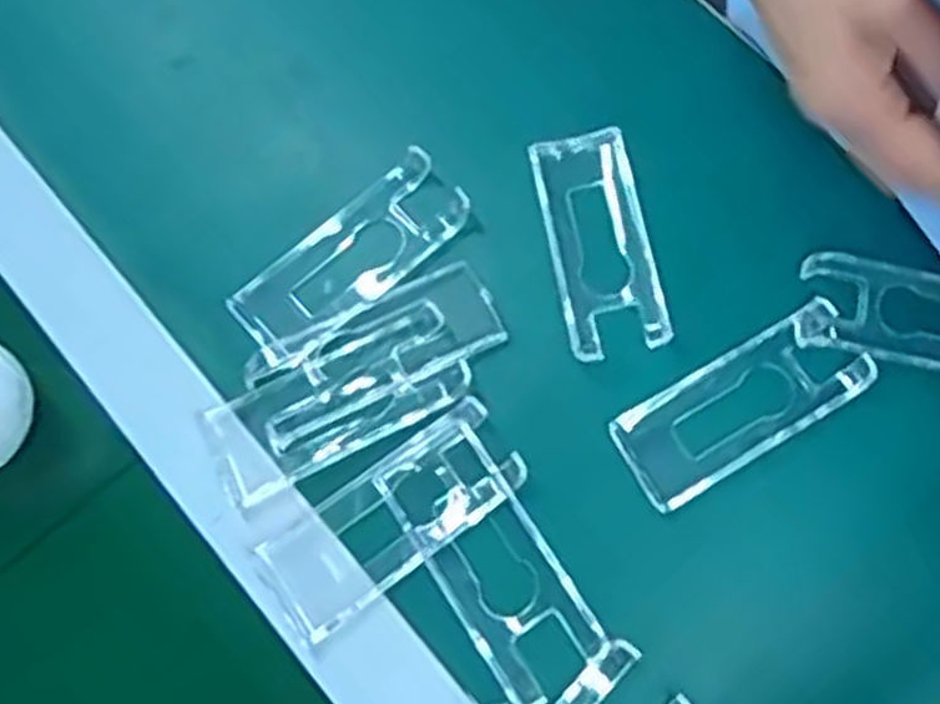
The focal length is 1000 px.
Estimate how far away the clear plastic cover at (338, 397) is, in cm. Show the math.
Edge pixels: (223, 475), (493, 308)
Physical span ≈ 13.5 cm
Apparent span = √((493 − 223)² + (475 − 308)²) = 317 px
Distance from the camera = focal length × physical span / apparent span = 1000 × 13.5 / 317 = 42.6 cm
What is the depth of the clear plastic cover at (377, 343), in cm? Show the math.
Edge pixels: (240, 418), (490, 297)
Physical span ≈ 12.1 cm
Apparent span = √((490 − 240)² + (418 − 297)²) = 278 px
Distance from the camera = focal length × physical span / apparent span = 1000 × 12.1 / 278 = 43.5 cm
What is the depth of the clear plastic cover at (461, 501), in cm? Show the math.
Edge pixels: (287, 619), (515, 455)
Physical span ≈ 11.5 cm
Apparent span = √((515 − 287)² + (619 − 455)²) = 281 px
Distance from the camera = focal length × physical span / apparent span = 1000 × 11.5 / 281 = 40.9 cm
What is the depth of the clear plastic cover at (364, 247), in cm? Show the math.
Edge pixels: (254, 376), (468, 199)
Physical span ≈ 12.4 cm
Apparent span = √((468 − 254)² + (376 − 199)²) = 278 px
Distance from the camera = focal length × physical span / apparent span = 1000 × 12.4 / 278 = 44.6 cm
